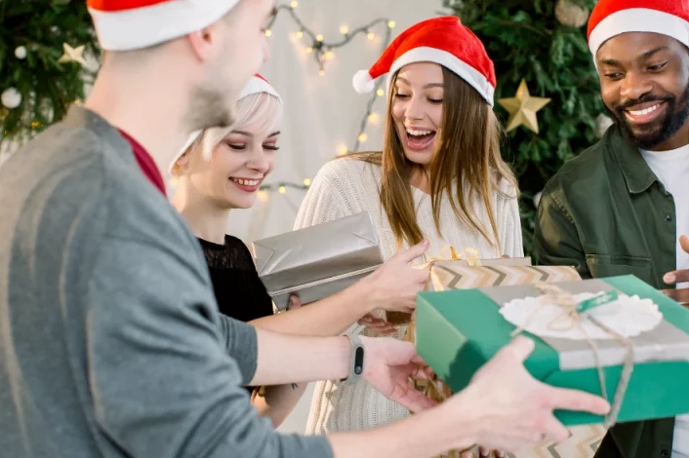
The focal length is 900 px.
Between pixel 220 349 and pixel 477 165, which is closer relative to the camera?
pixel 220 349

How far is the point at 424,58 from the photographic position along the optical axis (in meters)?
2.55

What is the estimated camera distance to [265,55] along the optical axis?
1.32 meters

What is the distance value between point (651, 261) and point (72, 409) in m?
1.44

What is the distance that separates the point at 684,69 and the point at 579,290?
34.8 inches

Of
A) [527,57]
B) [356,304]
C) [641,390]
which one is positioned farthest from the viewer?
[527,57]

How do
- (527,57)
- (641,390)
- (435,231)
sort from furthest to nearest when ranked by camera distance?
(527,57) > (435,231) > (641,390)

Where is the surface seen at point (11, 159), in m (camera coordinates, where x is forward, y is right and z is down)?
(1.20, -0.44, -0.09)

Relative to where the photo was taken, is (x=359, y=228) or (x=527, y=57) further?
(x=527, y=57)

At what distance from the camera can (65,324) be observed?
1.05m

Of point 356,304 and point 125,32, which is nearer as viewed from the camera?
point 125,32

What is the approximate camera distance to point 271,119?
91.1 inches

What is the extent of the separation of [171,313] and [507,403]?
0.46 meters

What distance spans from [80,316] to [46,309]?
5 cm

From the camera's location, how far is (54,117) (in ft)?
12.1

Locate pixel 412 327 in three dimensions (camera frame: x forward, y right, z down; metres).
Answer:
(1.81, 0.14, 0.20)

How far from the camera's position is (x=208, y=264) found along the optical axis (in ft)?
6.94

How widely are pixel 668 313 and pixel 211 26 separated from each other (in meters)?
0.81

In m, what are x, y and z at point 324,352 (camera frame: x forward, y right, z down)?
(1.63, -0.04, 0.22)

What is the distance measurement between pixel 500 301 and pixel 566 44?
2.04m

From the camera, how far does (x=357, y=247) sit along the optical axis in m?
2.01

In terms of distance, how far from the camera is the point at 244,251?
7.48 ft

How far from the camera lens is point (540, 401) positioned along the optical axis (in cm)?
122
